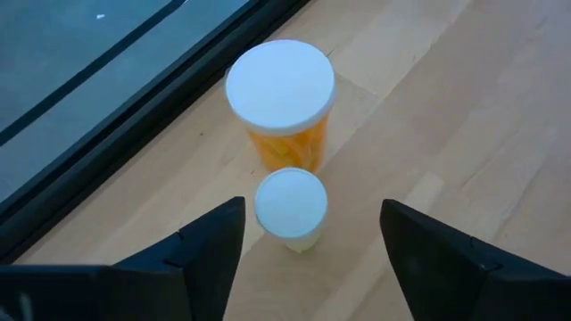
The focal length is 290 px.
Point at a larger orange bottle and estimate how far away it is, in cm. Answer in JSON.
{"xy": [281, 98], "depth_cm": 11.6}
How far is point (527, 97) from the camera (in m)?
0.181
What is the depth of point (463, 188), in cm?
16.2
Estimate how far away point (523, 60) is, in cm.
19.2
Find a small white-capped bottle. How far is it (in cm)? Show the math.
Location: (292, 207)
Endpoints: (261, 183), (322, 226)
Size in pixels = sqrt((322 - 261)**2 + (226 - 183)**2) = 75 px
True size ~ 2.7 cm
Depth = focal length * true size / size in pixels = 290 * 2.7 / 75 = 10.4 cm
